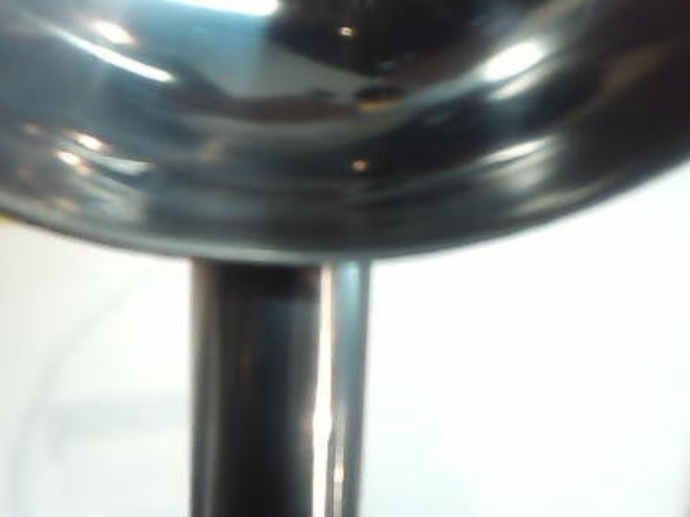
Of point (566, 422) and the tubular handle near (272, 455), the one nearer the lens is the tubular handle near (272, 455).
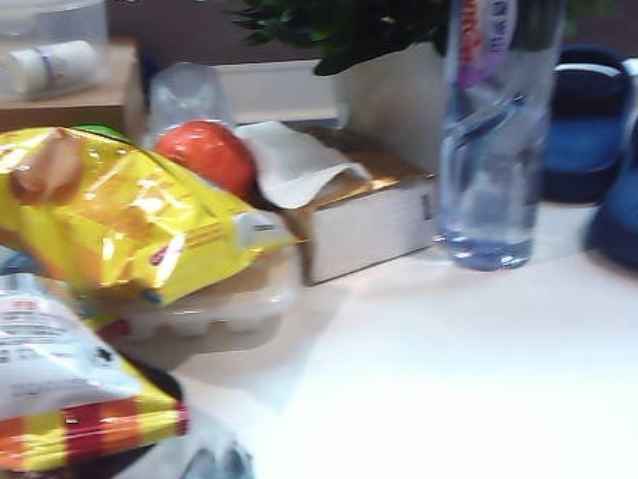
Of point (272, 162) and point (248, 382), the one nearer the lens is point (248, 382).
